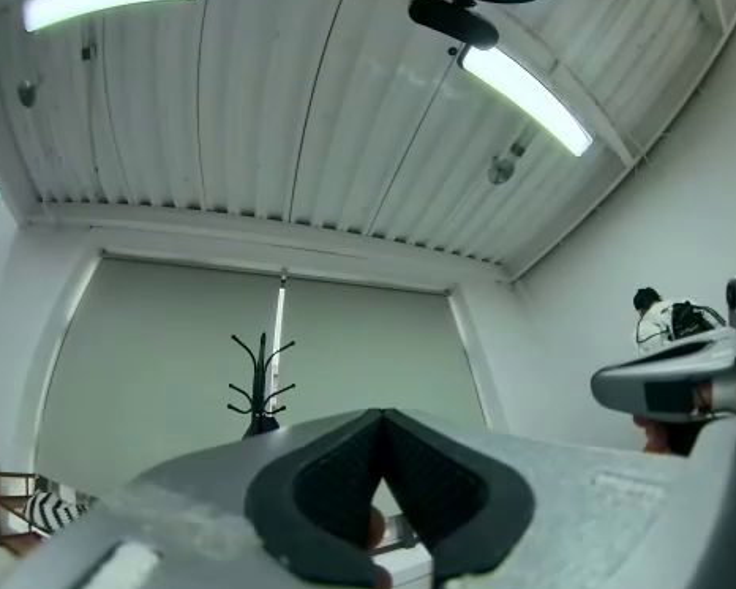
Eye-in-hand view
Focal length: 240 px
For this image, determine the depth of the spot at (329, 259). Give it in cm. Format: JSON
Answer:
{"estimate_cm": 200.4}
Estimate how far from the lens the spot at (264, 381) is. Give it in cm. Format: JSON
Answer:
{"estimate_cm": 102.7}
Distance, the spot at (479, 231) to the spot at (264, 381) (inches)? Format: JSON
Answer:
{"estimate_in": 88.6}
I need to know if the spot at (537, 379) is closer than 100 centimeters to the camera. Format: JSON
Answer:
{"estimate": false}
